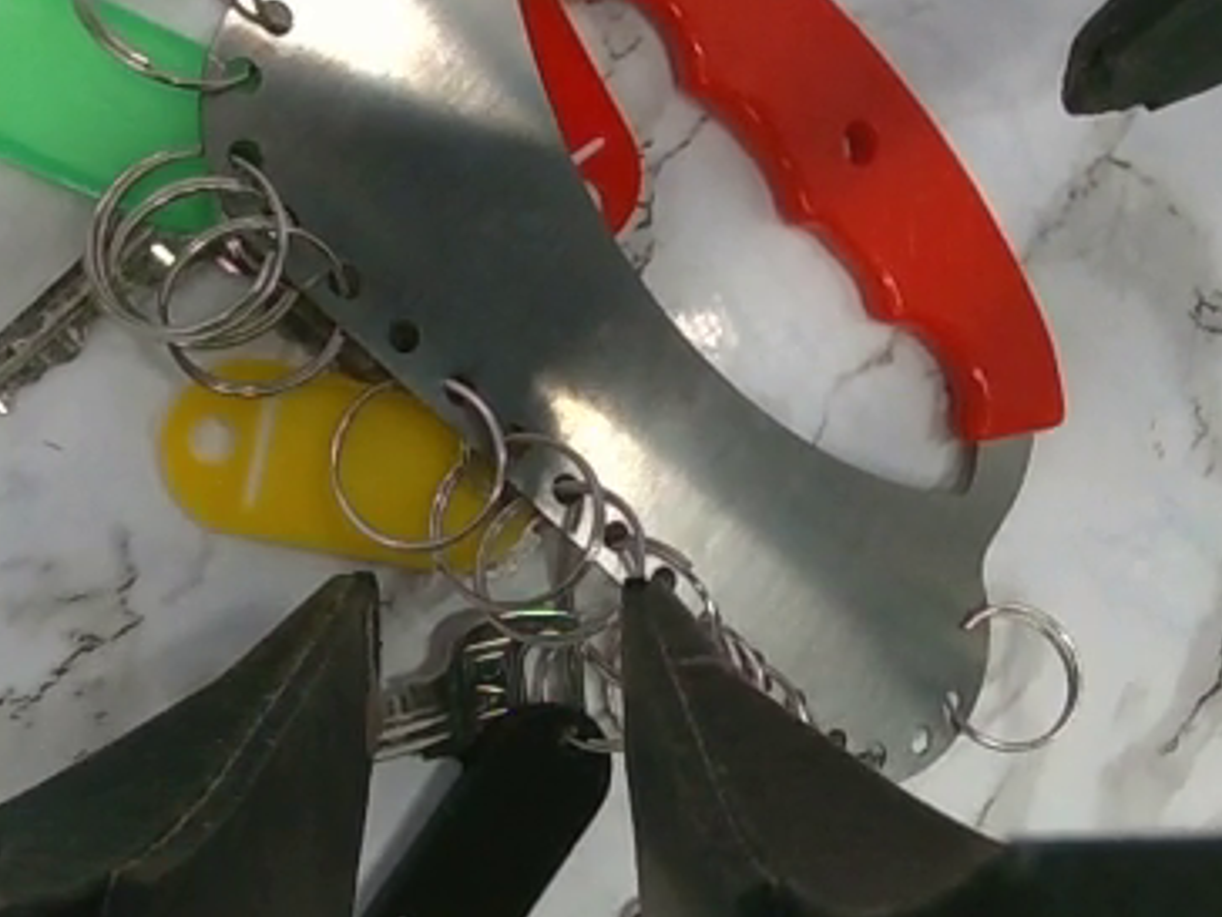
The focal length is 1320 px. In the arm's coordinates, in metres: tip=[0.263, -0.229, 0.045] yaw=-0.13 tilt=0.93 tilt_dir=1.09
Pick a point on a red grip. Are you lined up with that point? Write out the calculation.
Red grip: pixel (854, 156)
Spot straight below the gripper: (420, 581)
Gap right in the picture ~ 0.070 m
Gap up in the picture ~ 0.062 m
Picture right, in the arm's axes = (cos(yaw), sin(yaw)) = (cos(-0.13), sin(-0.13)) = (0.992, -0.130)
Picture up, in the arm's axes = (-sin(yaw), cos(yaw)) = (0.130, 0.992)
Move = gap right * picture right + gap up * picture up = 0.070 * (0.992, -0.130) + 0.062 * (0.130, 0.992) = (0.077, 0.052) m
Target = tip + move = (0.263, -0.229) + (0.077, 0.052) = (0.340, -0.177) m
Distance to move = sqrt(0.077**2 + 0.052**2) = 0.093 m
Lined up (within 0.02 m)? 0.093 >= 0.02, so no
